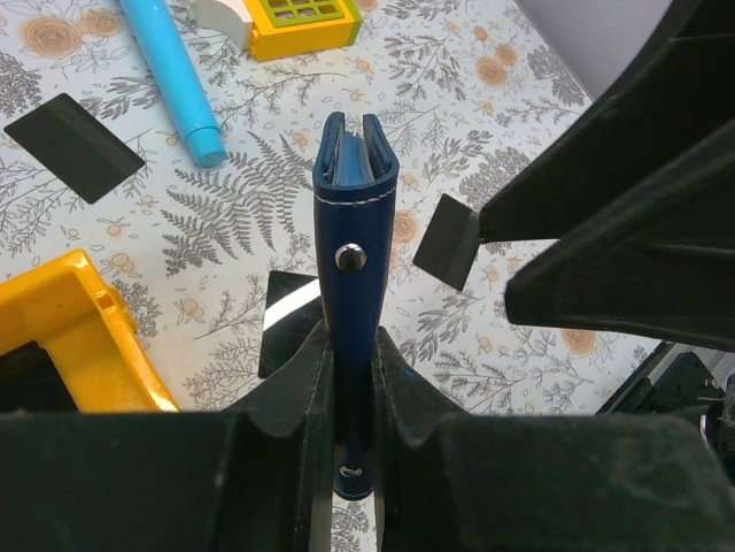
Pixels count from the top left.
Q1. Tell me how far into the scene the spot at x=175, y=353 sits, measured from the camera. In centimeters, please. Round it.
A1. ~32 centimeters

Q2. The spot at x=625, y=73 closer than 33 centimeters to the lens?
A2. yes

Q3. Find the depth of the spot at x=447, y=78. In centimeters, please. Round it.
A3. ~48 centimeters

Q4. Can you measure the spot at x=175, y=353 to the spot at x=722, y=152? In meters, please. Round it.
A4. ~0.32 meters

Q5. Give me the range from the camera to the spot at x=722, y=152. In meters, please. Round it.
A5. ~0.09 meters

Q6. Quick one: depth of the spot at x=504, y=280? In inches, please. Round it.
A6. ~17 inches

